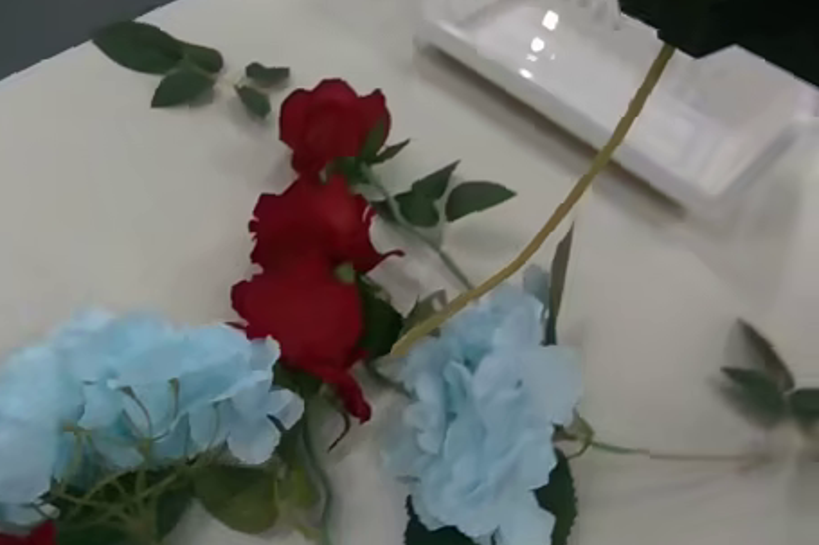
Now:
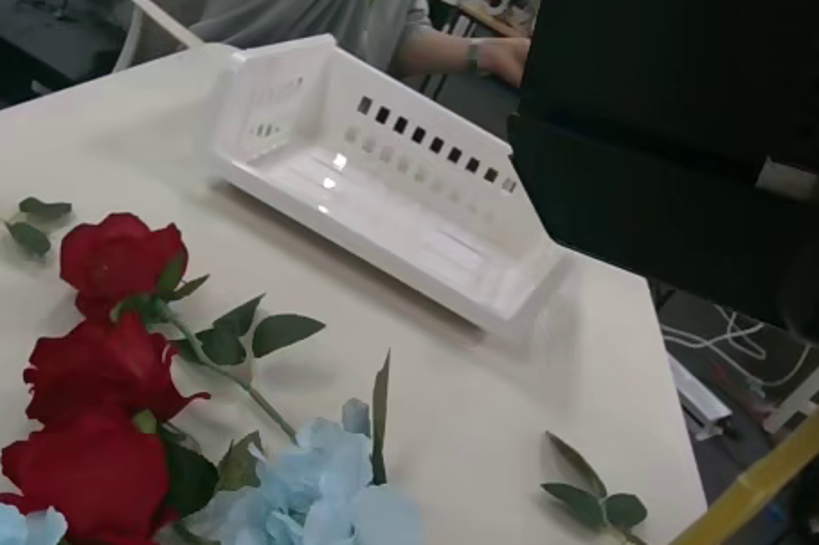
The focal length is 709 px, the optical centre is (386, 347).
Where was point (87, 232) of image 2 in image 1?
[302, 98]
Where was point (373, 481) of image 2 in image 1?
[544, 342]
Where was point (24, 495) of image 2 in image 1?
[249, 324]
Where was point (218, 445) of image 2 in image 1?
[408, 299]
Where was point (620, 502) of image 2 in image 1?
[807, 397]
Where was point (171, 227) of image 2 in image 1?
[377, 93]
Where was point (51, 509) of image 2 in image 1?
[269, 338]
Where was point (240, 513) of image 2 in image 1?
[421, 359]
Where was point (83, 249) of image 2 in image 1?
[299, 113]
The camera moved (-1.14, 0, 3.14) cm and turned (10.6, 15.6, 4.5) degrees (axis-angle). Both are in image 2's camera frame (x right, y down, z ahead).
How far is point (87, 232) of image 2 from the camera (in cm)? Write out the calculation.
In image 1: (302, 98)
Lens distortion: small
Without the rotation = (302, 98) rotated by (-10.6, -15.6, -4.5) degrees = (88, 241)
Disparity in y = 241 - 232 = 9 px, too small to triangulate
Estimated depth: about 45.5 cm
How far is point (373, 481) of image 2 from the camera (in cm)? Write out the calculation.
In image 1: (544, 342)
Lens distortion: small
Without the rotation = (544, 342) rotated by (-10.6, -15.6, -4.5) degrees = (353, 469)
Disparity in x = 353 - 373 = -20 px
Pixels from centre = 353 - 386 = -33 px
Depth = (focal length * move right - pixels from centre * move ahead) / disparity = (709 * (-1.14) - (-33) * 3.14) / (-20) = (-808.26 - (-103.62)) / (-20) = -704.64 / (-20) = 35.2 cm
